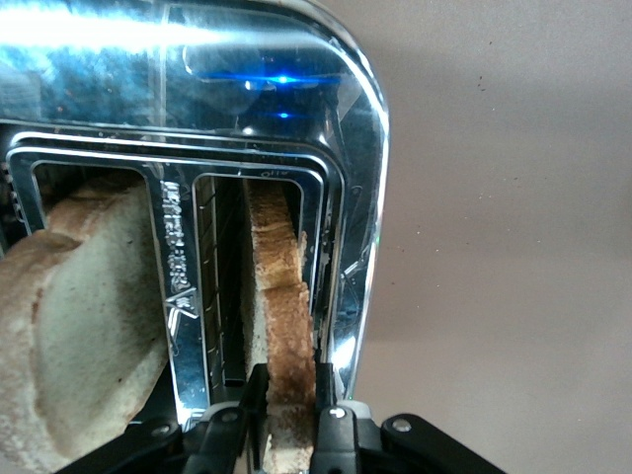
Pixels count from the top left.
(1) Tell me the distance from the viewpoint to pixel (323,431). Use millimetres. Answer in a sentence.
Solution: The depth of pixel (323,431) is 108 millimetres.
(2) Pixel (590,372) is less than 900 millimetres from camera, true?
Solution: yes
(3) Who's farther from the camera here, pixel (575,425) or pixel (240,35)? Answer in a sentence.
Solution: Of pixel (575,425) and pixel (240,35), the more distant from the viewpoint is pixel (575,425).
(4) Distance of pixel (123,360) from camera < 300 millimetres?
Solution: yes
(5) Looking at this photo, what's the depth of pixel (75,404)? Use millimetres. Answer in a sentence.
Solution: The camera's distance to pixel (75,404) comes out to 130 millimetres.
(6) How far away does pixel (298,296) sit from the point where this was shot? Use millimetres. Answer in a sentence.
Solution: From the viewpoint of this photo, pixel (298,296) is 126 millimetres away.
